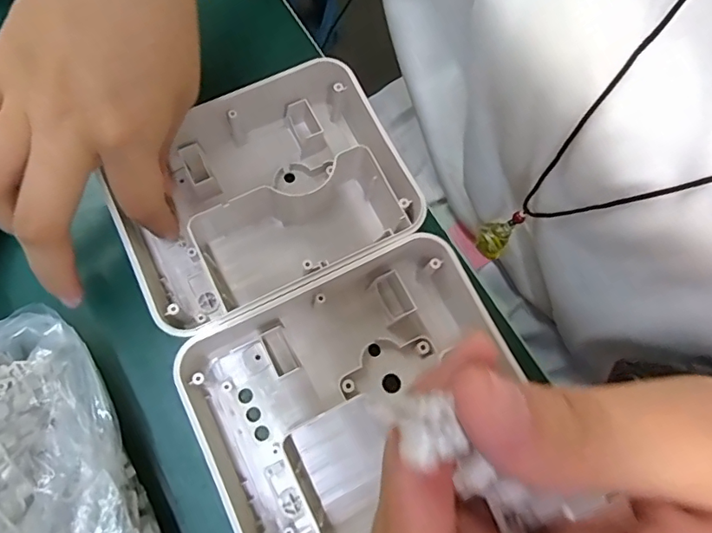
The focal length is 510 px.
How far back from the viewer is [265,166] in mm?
265

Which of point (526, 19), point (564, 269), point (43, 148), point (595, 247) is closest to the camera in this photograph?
point (43, 148)

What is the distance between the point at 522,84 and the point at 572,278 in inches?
3.56

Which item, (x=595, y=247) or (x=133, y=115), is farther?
(x=595, y=247)

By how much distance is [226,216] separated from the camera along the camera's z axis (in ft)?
0.84

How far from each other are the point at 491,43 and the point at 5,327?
0.767ft

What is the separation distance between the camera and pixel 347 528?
22.3cm

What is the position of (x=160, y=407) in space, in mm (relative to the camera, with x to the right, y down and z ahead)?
(-94, 67, 241)

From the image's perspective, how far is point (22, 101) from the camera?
16.9cm

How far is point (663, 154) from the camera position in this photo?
0.18m

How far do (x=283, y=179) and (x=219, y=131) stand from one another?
0.139 ft

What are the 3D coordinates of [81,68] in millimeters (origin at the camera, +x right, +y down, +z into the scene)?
(-94, -68, 167)

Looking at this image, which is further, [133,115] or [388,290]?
[388,290]

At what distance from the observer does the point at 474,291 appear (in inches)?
8.96

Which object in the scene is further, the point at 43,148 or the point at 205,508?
the point at 205,508

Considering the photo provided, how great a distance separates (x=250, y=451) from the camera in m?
0.23

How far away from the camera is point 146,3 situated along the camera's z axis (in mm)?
175

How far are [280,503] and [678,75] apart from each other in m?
0.22

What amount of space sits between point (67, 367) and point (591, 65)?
0.750 ft

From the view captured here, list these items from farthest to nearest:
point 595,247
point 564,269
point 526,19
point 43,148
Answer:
point 564,269 > point 595,247 > point 526,19 > point 43,148

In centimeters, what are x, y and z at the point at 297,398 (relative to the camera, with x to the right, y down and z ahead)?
(-2.8, 6.1, 24.0)

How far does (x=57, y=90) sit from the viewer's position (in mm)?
168
